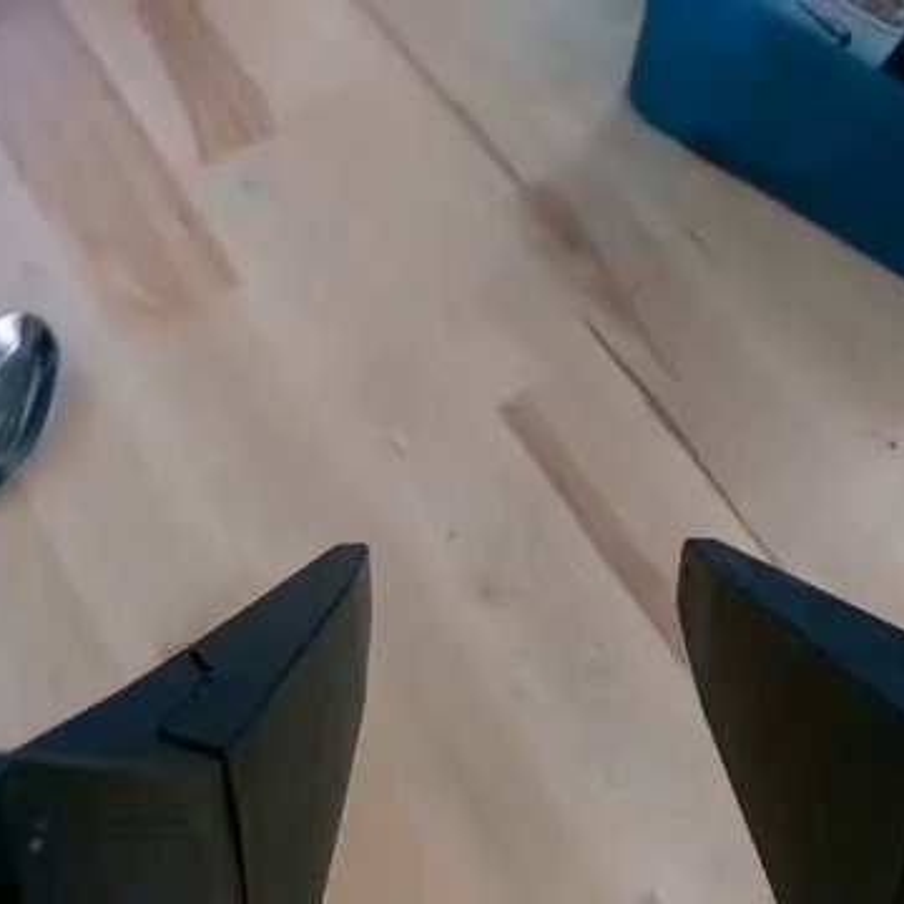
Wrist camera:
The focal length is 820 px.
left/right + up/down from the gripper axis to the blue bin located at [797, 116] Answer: 10cm to the right, 6cm up
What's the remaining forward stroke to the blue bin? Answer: 19cm
